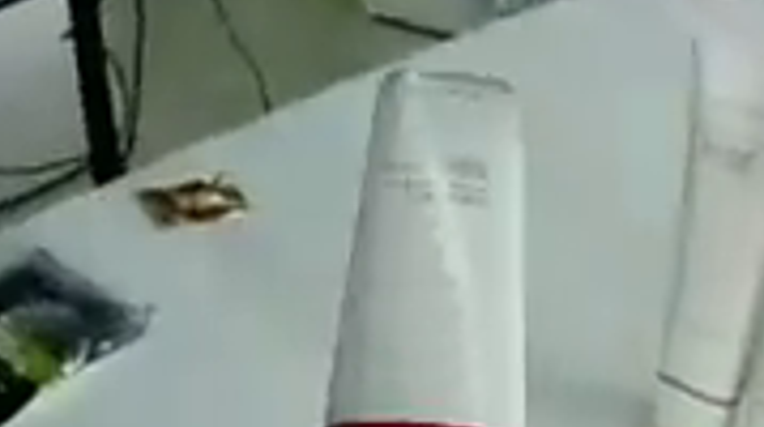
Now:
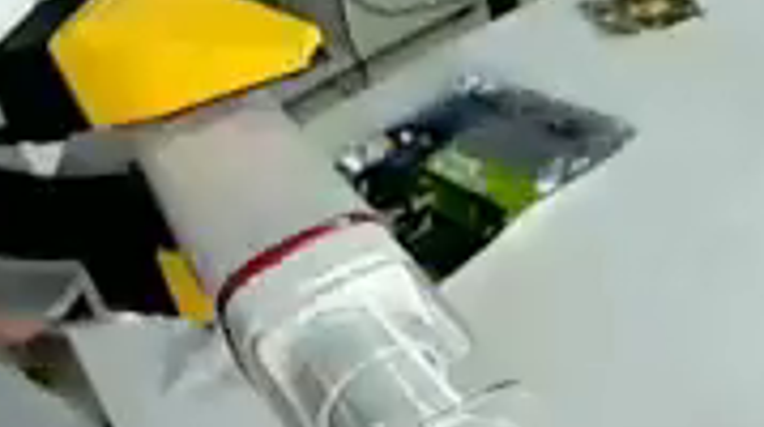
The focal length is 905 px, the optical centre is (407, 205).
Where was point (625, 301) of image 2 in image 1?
out of view
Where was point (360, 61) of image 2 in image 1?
out of view
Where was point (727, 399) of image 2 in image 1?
out of view
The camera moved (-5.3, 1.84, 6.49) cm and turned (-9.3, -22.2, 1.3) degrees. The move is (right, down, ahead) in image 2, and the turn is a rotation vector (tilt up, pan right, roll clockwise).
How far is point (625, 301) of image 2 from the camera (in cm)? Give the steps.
Same point in image 1: out of view, so can't triangulate
Depth by eye ~ 33.4 cm
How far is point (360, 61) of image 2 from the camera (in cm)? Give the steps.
Same point in image 1: out of view, so can't triangulate
Depth by eye ~ 213.5 cm
